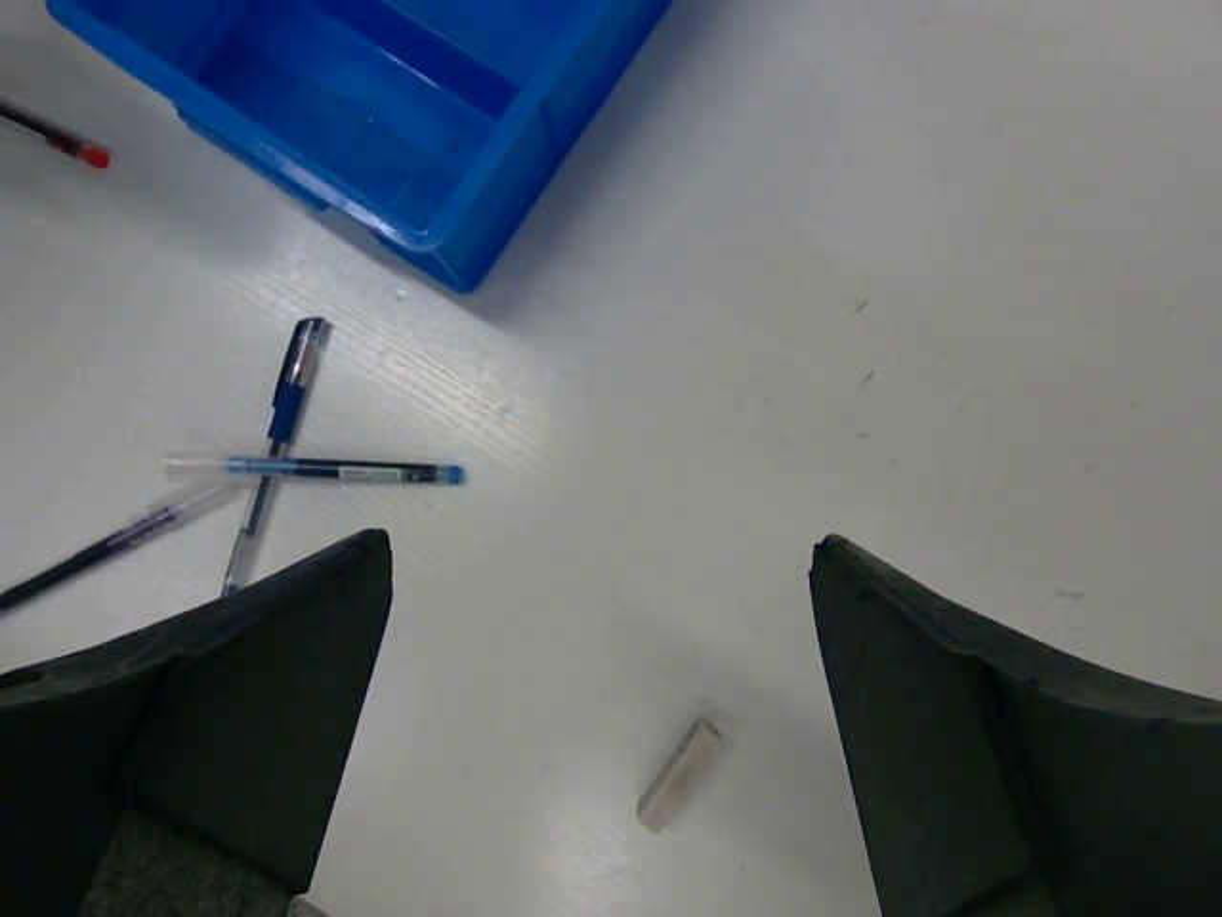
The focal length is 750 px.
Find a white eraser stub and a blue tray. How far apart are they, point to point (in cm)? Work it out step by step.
White eraser stub: pixel (682, 772), depth ≈ 36.1 cm
Blue tray: pixel (363, 96), depth ≈ 38.7 cm
Offset in the image plane ≈ 37.8 cm
Depth offset = 38.7 - 36.1 = 2.6 cm
Straight-line distance = √(offset in the image plane² + depth offset²) = √(37.8² + 2.6²) = 37.9 cm
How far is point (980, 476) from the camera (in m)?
0.378
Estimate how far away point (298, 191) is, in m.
0.351
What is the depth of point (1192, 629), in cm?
37.3
